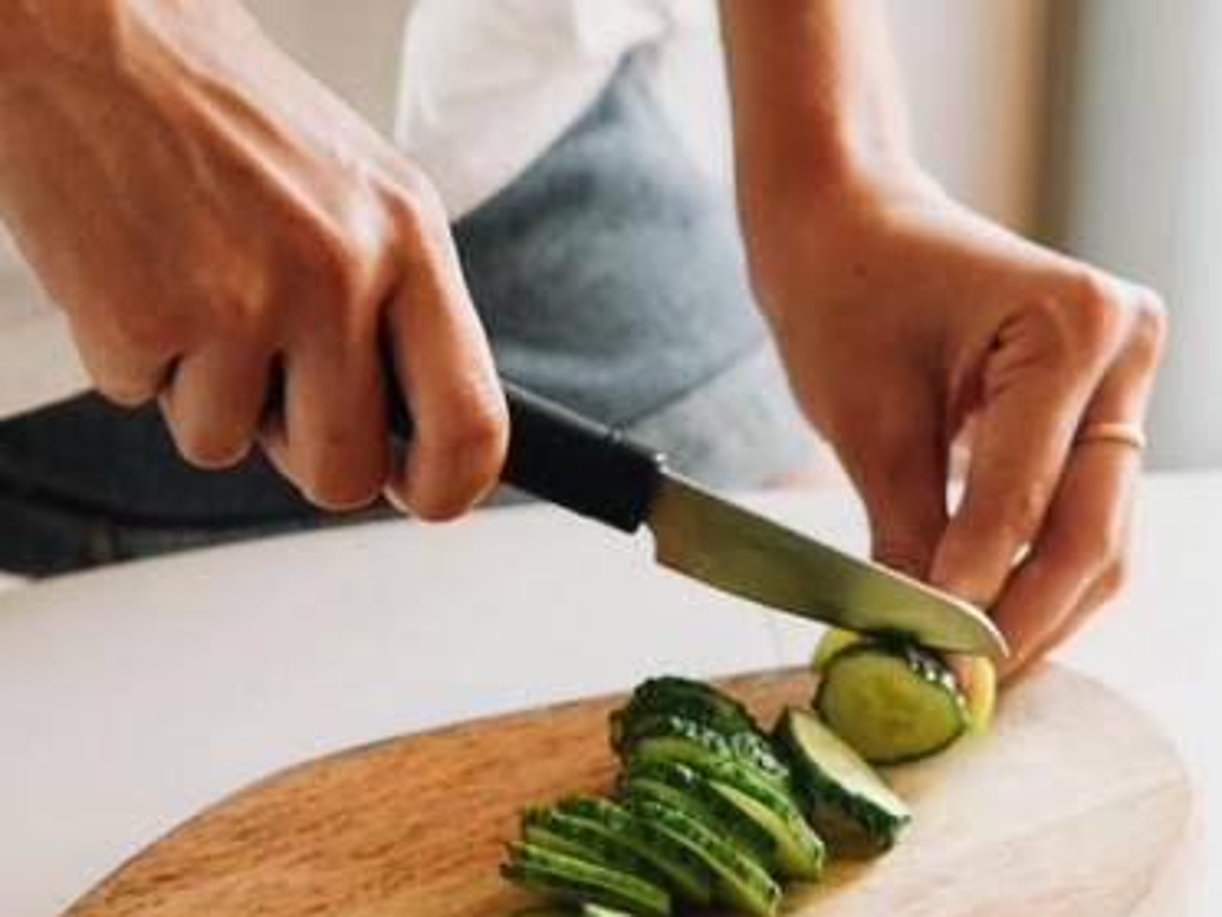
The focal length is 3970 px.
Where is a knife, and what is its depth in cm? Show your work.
Position in the image: (724, 534)
Edge pixels: (395, 409), (1000, 652)
Size in pixels = √((1000 - 395)² + (652 - 409)²) = 652 px
Actual size ≈ 18.0 cm
Distance = focal length · actual size / size in pixels = 3970 · 18.0 / 652 = 109.6 cm
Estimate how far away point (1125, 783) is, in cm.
111.9
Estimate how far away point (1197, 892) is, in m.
1.087
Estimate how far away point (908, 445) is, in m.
1.208
